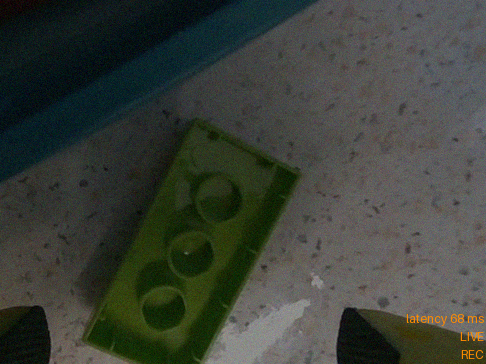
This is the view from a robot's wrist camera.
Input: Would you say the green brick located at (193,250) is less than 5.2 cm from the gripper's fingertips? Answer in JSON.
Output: {"estimate": true}
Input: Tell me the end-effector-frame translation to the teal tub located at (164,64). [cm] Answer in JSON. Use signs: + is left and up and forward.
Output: {"left_cm": 0.4, "up_cm": 5.8, "forward_cm": -1.0}
